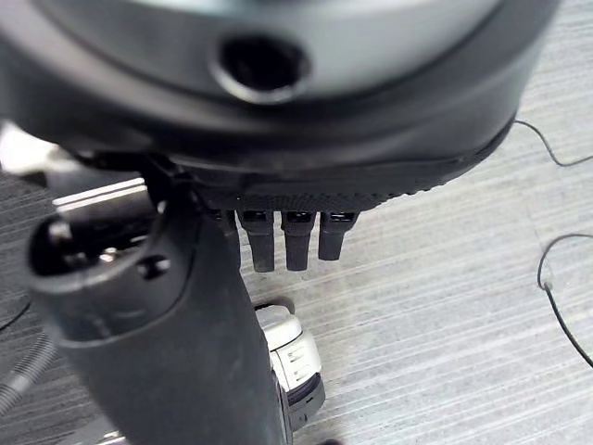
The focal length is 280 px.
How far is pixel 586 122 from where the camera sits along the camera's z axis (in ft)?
2.04

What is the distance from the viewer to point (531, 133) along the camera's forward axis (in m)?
0.63

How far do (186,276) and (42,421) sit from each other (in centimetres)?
73.0

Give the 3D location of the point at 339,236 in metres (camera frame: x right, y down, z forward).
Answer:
(0.025, 0.003, 0.158)

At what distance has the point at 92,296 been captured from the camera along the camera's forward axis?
0.05 m

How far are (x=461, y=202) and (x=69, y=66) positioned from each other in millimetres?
708

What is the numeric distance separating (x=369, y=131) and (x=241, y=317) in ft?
0.18

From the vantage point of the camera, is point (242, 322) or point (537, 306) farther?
point (537, 306)

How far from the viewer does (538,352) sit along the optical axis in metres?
0.59

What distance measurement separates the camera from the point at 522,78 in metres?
0.06

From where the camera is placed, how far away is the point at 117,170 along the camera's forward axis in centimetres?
5.6

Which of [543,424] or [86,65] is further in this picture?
[543,424]

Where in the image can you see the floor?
[445, 307]

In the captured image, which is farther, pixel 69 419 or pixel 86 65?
pixel 69 419

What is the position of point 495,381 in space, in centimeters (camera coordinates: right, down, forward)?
(42.1, 31.5, 58.7)

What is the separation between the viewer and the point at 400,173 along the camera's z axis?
0.07 metres

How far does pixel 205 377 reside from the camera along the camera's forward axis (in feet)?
0.22

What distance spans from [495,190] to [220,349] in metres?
0.73
